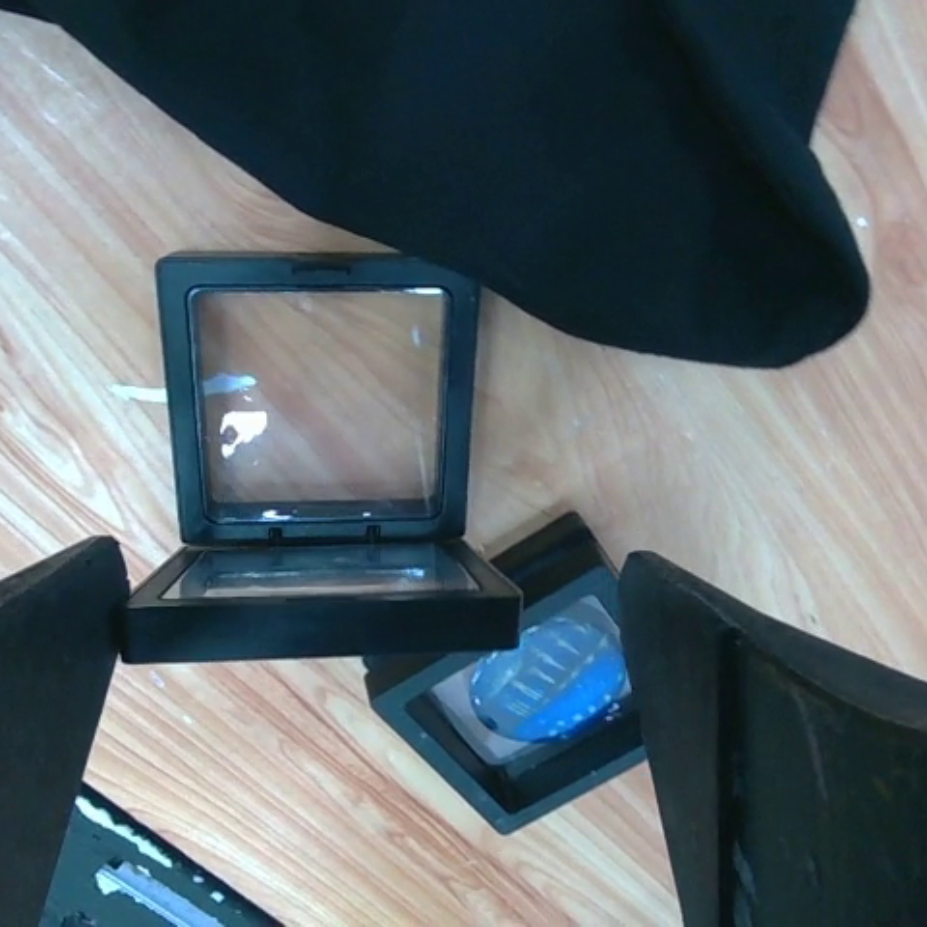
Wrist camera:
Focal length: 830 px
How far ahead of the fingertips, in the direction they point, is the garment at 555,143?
Around 5.5 cm to go.
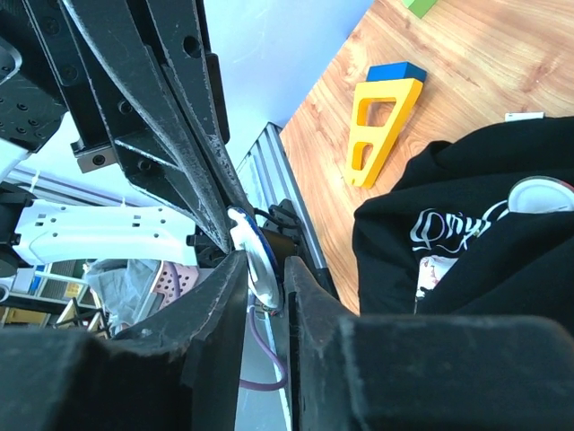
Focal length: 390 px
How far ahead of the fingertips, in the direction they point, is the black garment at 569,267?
Around 1.9 cm to go.
